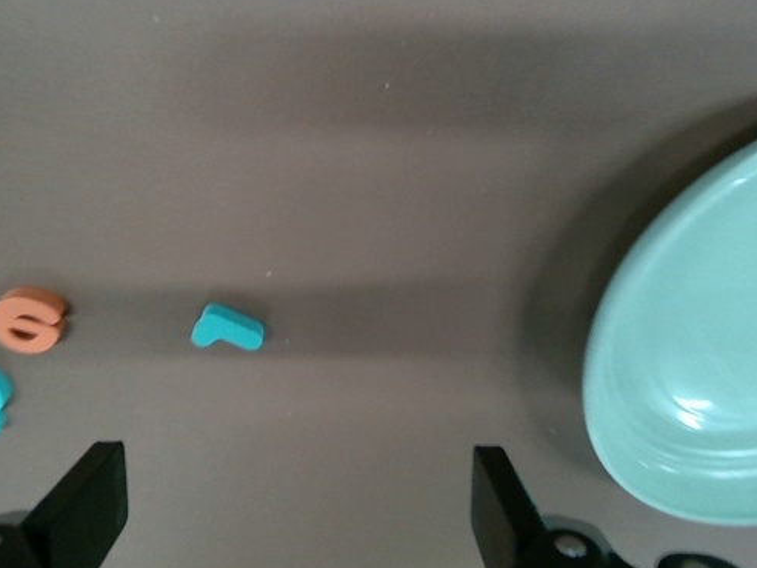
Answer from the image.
| the pale green plate @ (706,379) offset from the jaw tips along pointing direction | 9.4 centimeters |
| lateral gap from the fingertips to the pale green plate @ (706,379) | 17.2 centimeters right |
